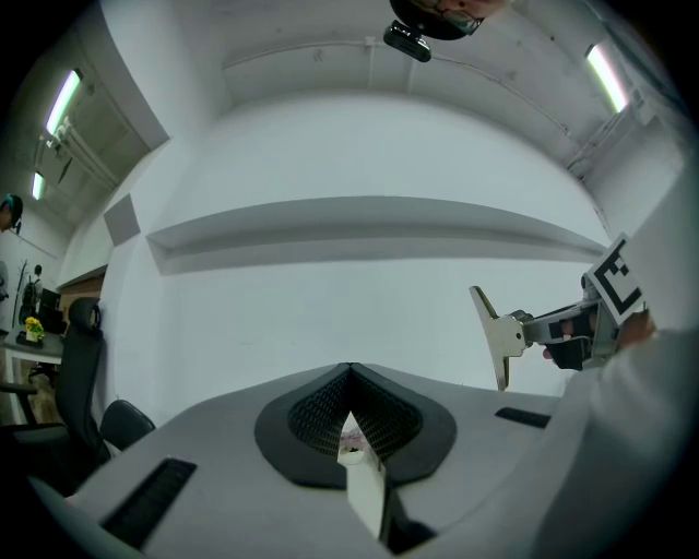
Q1. between the surface at (397, 356) and the surface at (307, 259) which is further from camera
A1. The surface at (307, 259).

Q2. How far back from the lens is the surface at (474, 268)?
A2. 0.590 m.

Q3. Which of these is closer to the viewer: the surface at (288, 346) or the surface at (238, 157)?
A3. The surface at (288, 346).

Q4. What's the z-distance of the surface at (253, 322) from the camera?
A4. 0.517 m.

Q5. What distance separates the surface at (448, 212) from the camera?
A5. 0.557 m.

